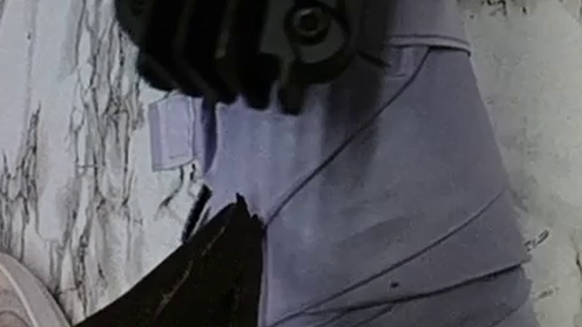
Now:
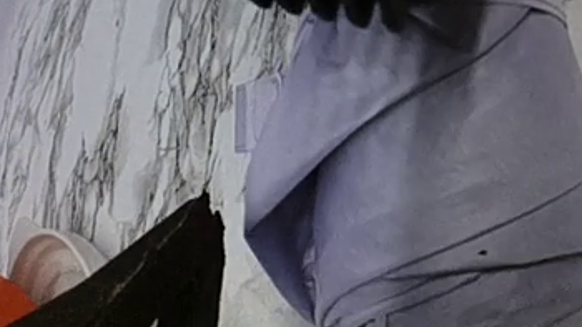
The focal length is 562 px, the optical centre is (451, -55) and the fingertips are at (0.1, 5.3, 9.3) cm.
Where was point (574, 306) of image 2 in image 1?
[484, 325]
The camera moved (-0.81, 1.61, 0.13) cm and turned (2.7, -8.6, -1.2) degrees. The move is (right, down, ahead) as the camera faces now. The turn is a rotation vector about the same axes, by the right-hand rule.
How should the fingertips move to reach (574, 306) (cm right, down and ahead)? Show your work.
Same point in image 1: (484, 325)
Lens distortion: too large to triangulate
Depth ≈ 9.4 cm
Right of the camera ≈ 2.4 cm
Down from the camera ≈ 7.1 cm
Offset = (right, down, depth) - fingertips = (2.4, 7.1, 9.4) - (0.1, 5.3, 9.3) = (2.3, 1.8, 0.1) cm
Between the fingers? maybe
